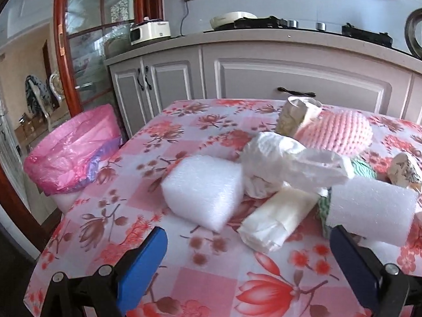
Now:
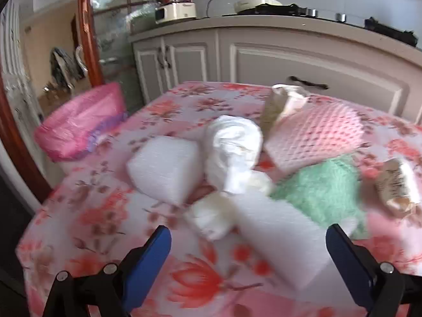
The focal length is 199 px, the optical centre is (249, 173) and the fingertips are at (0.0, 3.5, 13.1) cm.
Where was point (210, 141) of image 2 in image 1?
[259, 157]
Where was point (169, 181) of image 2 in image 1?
[216, 200]
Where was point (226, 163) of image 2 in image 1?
[277, 176]
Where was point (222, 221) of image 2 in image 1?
[279, 231]
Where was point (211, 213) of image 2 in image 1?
[268, 225]
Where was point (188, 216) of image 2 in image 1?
[246, 233]
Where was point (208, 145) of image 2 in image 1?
[254, 161]
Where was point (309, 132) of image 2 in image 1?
[335, 139]
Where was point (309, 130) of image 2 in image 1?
[334, 138]
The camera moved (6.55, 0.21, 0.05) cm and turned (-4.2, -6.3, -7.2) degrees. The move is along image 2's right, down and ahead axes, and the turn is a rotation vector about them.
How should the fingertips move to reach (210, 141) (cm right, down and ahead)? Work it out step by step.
Same point in image 1: (259, 157)
Lens distortion: small
Without the rotation = (259, 157) rotated by (4.2, 6.3, 7.2) degrees = (284, 145)
Shift in x = 284 - 210 = 74 px
Pixels from centre = 284 - 249 = 35 px
Depth = (focal length * move right - pixels from centre * move ahead) / shift = (199 * 6.55 - 35 * 0.05) / 74 = (1303.45 - 1.75) / 74 = 1301.7 / 74 = 17.6 cm
Right of the camera = (x - centre x) * depth / focal length = (210 - 249) * 17.6 / 199 = -3.4 cm
Down from the camera = (y - centre y) * depth / focal length = (141 - 173) * 17.6 / 199 = -2.8 cm
Offset = (right, down, depth) - fingertips = (-3.4, -2.8, 17.6) - (0.0, 3.5, 13.1) = (-3.4, -6.3, 4.5) cm
Would closing now pinch that exact spot? no
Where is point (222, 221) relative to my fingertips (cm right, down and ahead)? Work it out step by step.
Same point in image 1: (279, 231)
Lens distortion: small
Without the rotation = (279, 231) rotated by (4.2, 6.3, 7.2) degrees = (294, 221)
Shift in x = 294 - 222 = 72 px
Pixels from centre = 294 - 249 = 45 px
Depth = (focal length * move right - pixels from centre * move ahead) / shift = (199 * 6.55 - 45 * 0.05) / 72 = (1303.45 - 2.25) / 72 = 1301.2 / 72 = 18.1 cm
Right of the camera = (x - centre x) * depth / focal length = (222 - 249) * 18.1 / 199 = -2.5 cm
Down from the camera = (y - centre y) * depth / focal length = (221 - 173) * 18.1 / 199 = 4.4 cm
Offset = (right, down, depth) - fingertips = (-2.5, 4.4, 18.1) - (0.0, 3.5, 13.1) = (-2.5, 0.9, 5.0) cm
Would closing now pinch that exact spot? no
